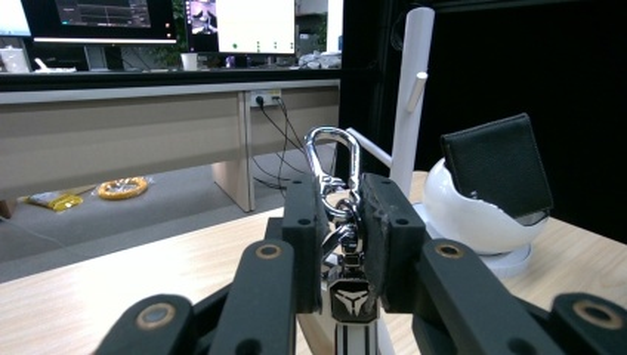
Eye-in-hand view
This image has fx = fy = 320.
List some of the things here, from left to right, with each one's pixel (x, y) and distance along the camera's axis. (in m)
- yellow plastic bag: [53, 200]; 1.841 m
- orange ring: [108, 190]; 1.966 m
- computer monitor: [108, 25]; 1.611 m
- green plant: [169, 56]; 1.827 m
- white cup: [190, 61]; 1.538 m
- computer monitor: [224, 27]; 1.754 m
- white power strip: [269, 96]; 1.649 m
- white rack stand: [419, 24]; 0.241 m
- white round bowl: [481, 225]; 0.333 m
- black leather wallet: [499, 163]; 0.352 m

